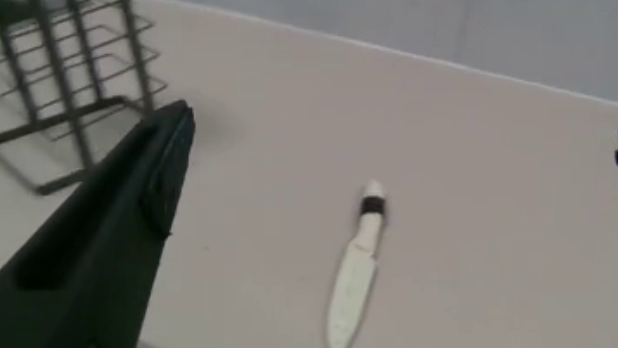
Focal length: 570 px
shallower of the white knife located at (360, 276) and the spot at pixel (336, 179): white knife located at (360, 276)
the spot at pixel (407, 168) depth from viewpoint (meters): 0.565
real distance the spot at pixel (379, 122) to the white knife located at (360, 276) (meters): 0.239
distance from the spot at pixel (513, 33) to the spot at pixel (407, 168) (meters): 0.315
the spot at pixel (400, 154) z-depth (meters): 0.585
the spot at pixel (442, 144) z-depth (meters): 0.602
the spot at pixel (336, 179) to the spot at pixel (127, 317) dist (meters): 0.462
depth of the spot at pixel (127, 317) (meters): 0.093
